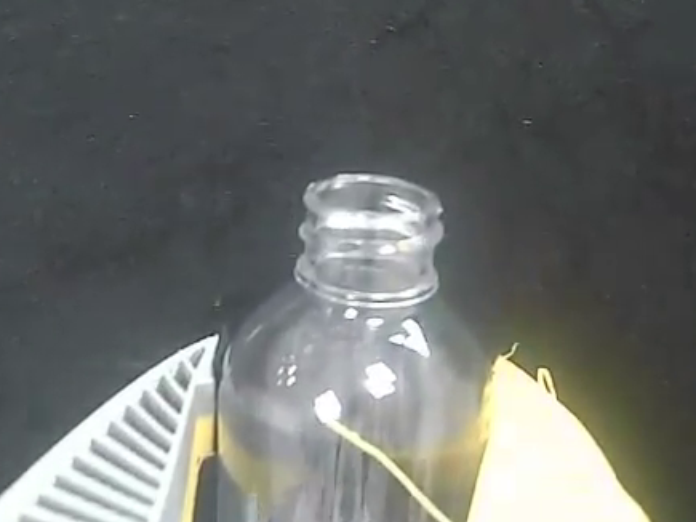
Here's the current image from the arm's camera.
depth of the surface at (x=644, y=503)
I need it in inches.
8.9 inches
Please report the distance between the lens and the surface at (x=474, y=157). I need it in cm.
23.0 centimeters
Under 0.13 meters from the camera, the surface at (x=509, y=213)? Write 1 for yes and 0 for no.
0
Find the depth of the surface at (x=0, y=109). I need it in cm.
21.8 centimeters
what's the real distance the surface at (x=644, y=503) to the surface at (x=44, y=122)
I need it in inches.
8.5 inches
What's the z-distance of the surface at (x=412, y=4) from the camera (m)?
0.232 meters
